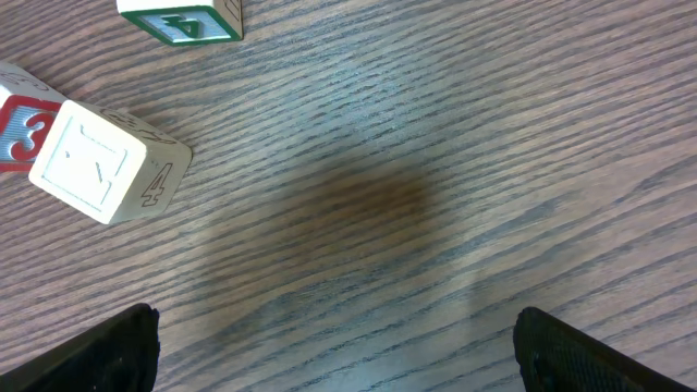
Which side would I find the cream cube located at 185,22 on relative to my fingers, left or right?
A: left
B: right
A: left

Should the hand be moved left or right to match up with the white cube located at 112,163?
A: right
B: left
B: left

Given the gripper's current pointing direction, how far ahead of the fingertips is the cream cube located at 185,22?
A: 3.2 centimetres
B: 5.8 centimetres
C: 1.7 centimetres
B: 5.8 centimetres

in gripper frame, up/down to the white cube located at 112,163?
A: 3.4 centimetres down
B: 3.4 centimetres up
B: 3.4 centimetres up

